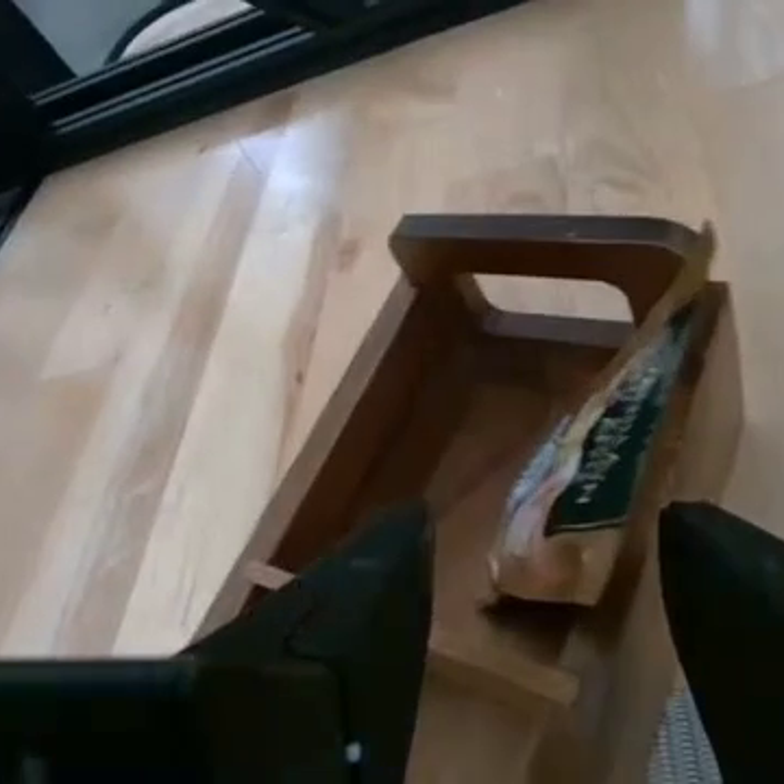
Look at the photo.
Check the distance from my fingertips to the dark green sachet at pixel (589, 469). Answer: From the end effector fingertips to the dark green sachet at pixel (589, 469) it is 10 mm.
